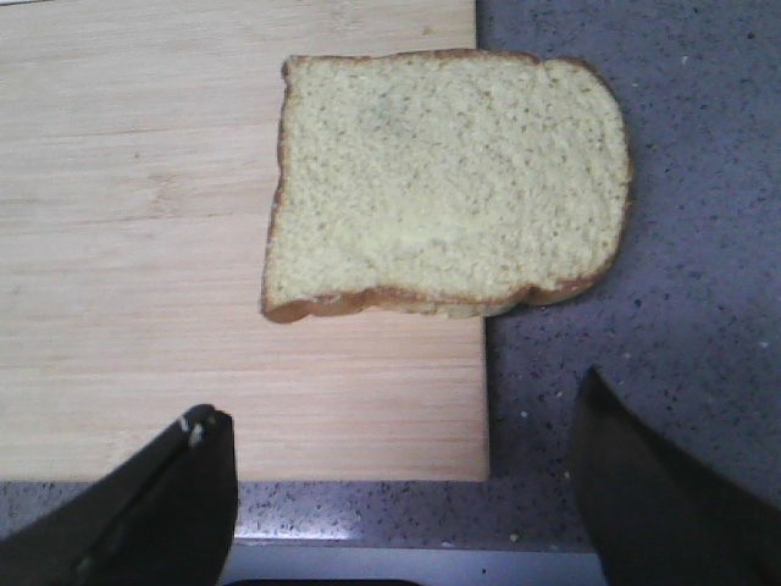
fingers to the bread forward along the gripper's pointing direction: 137 millimeters
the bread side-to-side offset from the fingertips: Right by 23 millimeters
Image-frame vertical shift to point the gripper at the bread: Up
